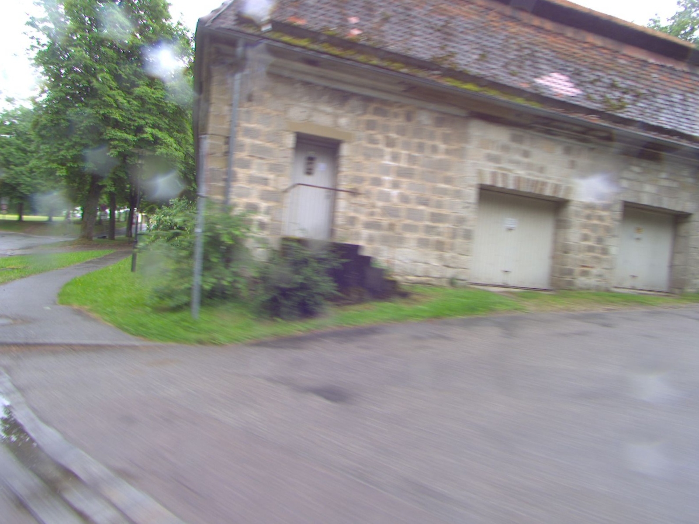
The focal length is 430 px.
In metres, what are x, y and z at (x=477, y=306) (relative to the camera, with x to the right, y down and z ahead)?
(2.32, 0.78, 7.83)

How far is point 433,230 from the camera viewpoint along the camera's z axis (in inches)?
376

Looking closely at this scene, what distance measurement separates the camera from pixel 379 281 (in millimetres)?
7827

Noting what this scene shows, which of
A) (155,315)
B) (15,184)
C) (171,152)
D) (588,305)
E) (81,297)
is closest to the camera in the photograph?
(155,315)

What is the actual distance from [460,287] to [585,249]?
3820 mm

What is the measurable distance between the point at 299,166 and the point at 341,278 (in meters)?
2.77

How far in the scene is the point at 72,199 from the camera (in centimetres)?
2849

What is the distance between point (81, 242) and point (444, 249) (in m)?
24.2

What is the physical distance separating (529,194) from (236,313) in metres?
7.64

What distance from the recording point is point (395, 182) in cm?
920

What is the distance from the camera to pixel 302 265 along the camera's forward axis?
6785mm

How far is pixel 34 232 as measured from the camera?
52.3 m

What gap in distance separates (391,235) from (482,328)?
3327mm

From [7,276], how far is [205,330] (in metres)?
7.39

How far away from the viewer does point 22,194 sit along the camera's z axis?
51109 millimetres

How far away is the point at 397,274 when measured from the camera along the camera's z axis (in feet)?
30.4

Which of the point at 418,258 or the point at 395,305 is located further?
the point at 418,258

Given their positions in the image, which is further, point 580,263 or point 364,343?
point 580,263

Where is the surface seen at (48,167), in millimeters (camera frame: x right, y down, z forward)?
(-15713, -4770, 22358)

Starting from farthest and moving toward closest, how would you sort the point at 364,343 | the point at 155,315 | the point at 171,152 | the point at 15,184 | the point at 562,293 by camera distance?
the point at 15,184, the point at 171,152, the point at 562,293, the point at 155,315, the point at 364,343

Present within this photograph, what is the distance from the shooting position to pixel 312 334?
20.2ft

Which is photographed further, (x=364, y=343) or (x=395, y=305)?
(x=395, y=305)

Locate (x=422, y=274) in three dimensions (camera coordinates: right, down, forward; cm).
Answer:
(159, 28, 949)
